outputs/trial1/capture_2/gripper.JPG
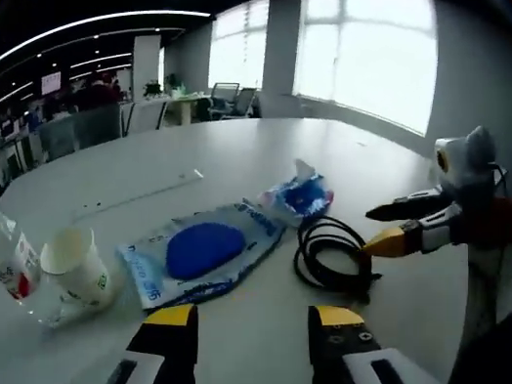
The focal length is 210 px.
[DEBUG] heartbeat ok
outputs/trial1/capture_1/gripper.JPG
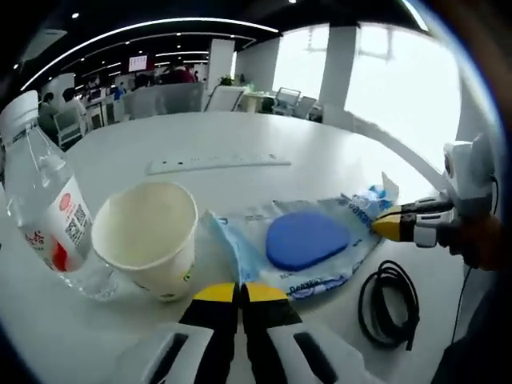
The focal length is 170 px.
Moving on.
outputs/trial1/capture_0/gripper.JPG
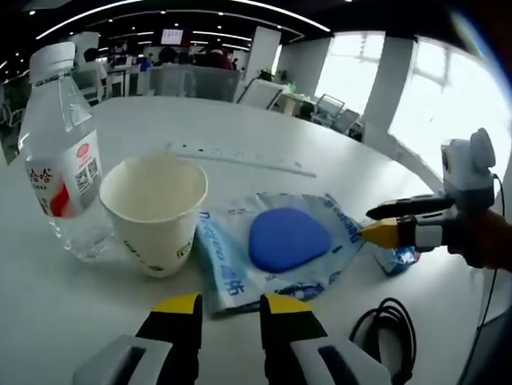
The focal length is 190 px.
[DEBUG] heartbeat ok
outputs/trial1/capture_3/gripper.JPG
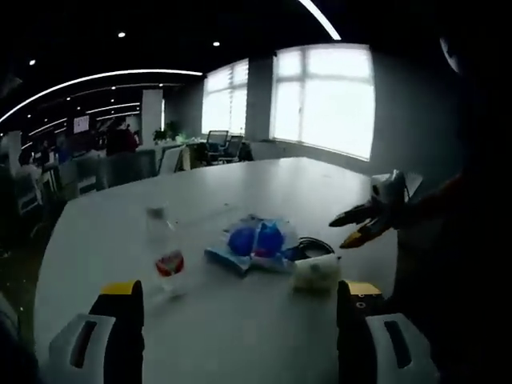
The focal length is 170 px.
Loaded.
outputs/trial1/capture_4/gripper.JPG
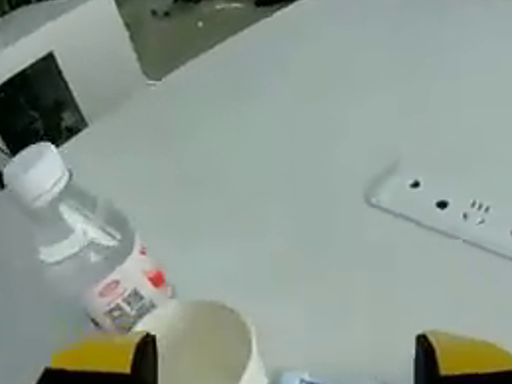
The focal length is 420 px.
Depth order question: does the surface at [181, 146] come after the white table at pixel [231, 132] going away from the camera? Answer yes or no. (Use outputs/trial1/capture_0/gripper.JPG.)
No.
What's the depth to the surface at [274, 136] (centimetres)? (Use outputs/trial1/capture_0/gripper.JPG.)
43.1
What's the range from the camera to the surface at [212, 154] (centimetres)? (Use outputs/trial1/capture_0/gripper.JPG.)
30.9
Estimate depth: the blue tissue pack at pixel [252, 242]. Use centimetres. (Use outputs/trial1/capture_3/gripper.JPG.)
38.4
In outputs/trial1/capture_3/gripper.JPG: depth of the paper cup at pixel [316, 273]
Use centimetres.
28.8
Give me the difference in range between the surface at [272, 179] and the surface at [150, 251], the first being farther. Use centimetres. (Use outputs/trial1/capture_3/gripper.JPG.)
47.8
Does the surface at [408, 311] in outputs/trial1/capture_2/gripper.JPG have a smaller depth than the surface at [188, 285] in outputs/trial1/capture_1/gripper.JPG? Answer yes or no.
No.
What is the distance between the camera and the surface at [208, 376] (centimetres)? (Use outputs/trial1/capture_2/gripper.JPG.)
12.8
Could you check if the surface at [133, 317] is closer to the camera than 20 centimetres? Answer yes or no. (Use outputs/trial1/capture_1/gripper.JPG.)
Yes.
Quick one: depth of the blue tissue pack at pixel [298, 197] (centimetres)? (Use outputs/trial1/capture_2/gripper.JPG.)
34.8
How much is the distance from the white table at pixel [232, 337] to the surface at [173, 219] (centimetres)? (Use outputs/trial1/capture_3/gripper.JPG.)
39.1
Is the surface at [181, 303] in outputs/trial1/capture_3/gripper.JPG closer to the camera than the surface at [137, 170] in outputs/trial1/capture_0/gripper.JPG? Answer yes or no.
No.
